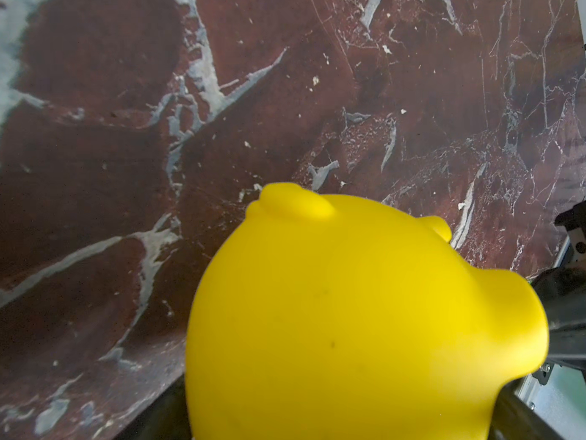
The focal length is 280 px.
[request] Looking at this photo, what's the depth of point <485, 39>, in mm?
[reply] 243 mm
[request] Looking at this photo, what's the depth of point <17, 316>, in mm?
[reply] 122 mm
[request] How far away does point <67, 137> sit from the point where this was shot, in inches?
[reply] 4.9 in
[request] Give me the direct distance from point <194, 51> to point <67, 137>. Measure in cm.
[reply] 6.3 cm
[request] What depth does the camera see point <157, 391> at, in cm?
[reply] 14.3 cm
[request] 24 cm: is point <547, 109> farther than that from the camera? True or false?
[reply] true
